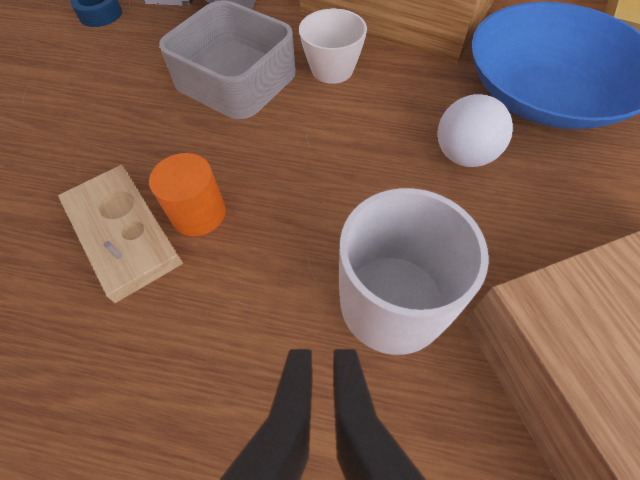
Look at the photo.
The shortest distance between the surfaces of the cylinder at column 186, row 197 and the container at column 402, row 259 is 4.3 inches.
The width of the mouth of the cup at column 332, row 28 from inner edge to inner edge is 2.3 inches.
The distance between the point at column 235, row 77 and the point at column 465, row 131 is 7.7 inches.
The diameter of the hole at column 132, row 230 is 0.7 inches.
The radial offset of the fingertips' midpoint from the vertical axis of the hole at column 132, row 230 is 7.7 inches.
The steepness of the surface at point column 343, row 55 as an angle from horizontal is 80 deg.
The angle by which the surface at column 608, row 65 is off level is 40 deg.
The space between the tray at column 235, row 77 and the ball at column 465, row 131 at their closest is 6.2 inches.
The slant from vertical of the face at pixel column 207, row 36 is 0 deg.
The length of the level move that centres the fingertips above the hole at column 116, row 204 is 8.9 inches.
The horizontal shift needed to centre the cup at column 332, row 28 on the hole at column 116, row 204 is 9.7 inches.
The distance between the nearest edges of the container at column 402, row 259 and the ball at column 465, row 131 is 3.4 inches.
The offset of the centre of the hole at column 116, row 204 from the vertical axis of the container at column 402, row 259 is 8.8 inches.
